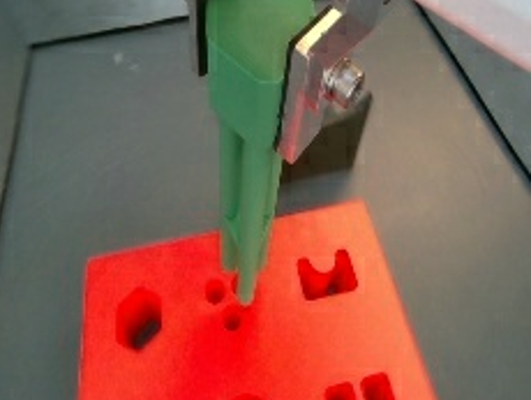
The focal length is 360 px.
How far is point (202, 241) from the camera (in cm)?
28.9
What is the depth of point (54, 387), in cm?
28.7
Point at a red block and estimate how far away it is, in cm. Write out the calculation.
Pixel: (326, 357)
Endpoints: (84, 331), (409, 331)
Apparent span = 409 - 84 = 325 px
Physical span ≈ 23.0 cm
Distance from the camera = focal length · physical span / apparent span = 360 · 23.0 / 325 = 25.5 cm
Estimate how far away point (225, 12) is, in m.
0.14
